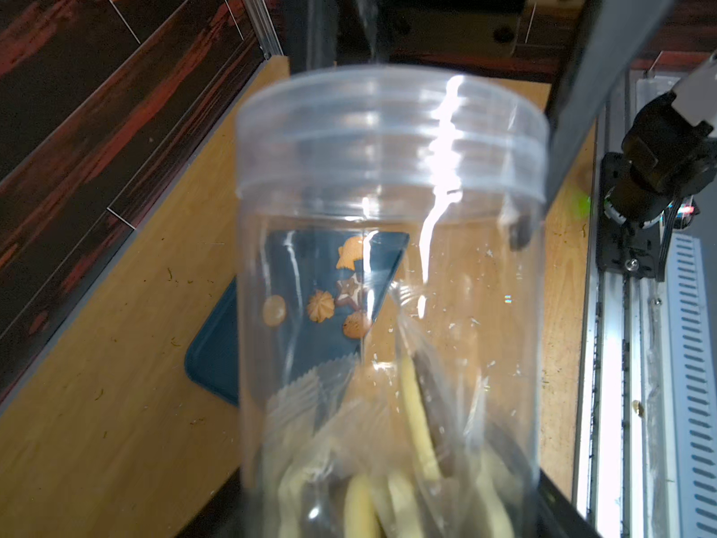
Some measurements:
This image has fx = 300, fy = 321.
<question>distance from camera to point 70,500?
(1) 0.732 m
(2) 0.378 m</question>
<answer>(2) 0.378 m</answer>
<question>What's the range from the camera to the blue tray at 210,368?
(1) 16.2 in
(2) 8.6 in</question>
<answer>(1) 16.2 in</answer>
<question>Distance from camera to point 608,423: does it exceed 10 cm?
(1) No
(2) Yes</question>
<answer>(2) Yes</answer>
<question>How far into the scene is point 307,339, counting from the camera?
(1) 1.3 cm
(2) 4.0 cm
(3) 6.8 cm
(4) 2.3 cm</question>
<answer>(3) 6.8 cm</answer>
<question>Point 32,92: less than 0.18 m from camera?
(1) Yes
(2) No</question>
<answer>(2) No</answer>
